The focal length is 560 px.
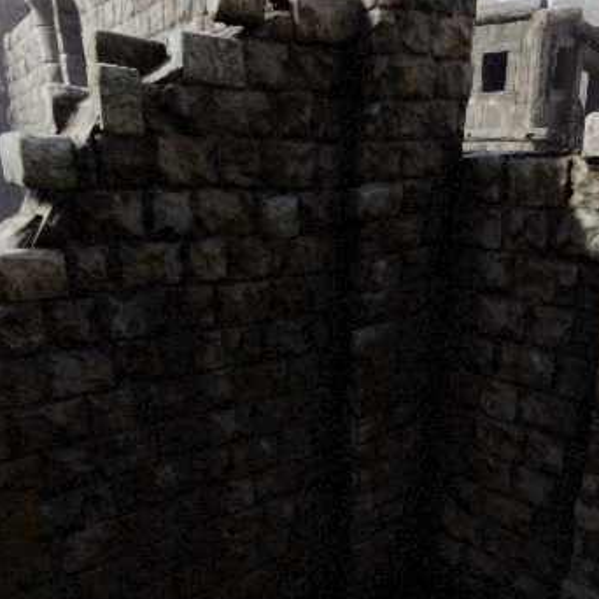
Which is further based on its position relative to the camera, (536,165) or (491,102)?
(491,102)

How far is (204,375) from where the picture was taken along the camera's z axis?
5.33 m

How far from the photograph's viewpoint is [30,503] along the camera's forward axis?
459 centimetres

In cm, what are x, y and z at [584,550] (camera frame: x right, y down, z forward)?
(298, 263, 539)

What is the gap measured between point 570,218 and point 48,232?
15.1ft

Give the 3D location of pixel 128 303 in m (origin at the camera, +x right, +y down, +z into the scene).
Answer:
(-1.42, 0.07, 4.83)

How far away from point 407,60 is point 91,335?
378 cm

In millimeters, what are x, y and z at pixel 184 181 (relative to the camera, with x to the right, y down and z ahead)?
(-935, -941, 4896)

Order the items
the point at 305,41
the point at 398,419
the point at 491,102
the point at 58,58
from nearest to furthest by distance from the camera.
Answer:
the point at 305,41 < the point at 398,419 < the point at 58,58 < the point at 491,102

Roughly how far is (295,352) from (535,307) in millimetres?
2558

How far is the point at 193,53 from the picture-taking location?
473 cm

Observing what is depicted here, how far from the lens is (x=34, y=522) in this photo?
463cm

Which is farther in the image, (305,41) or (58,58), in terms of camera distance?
(58,58)

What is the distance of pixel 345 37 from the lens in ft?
17.6

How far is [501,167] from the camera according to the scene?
19.1ft

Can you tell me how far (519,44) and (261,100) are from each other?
12.0 m

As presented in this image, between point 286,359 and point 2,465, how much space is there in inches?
106

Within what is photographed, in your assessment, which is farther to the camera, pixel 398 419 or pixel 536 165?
pixel 398 419

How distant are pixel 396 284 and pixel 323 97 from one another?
1.96m

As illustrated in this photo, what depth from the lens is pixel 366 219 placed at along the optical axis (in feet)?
18.4

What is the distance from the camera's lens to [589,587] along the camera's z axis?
17.8ft

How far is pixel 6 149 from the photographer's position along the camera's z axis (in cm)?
456

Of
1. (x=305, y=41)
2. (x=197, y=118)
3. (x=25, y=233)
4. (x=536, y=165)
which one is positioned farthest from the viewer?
(x=536, y=165)
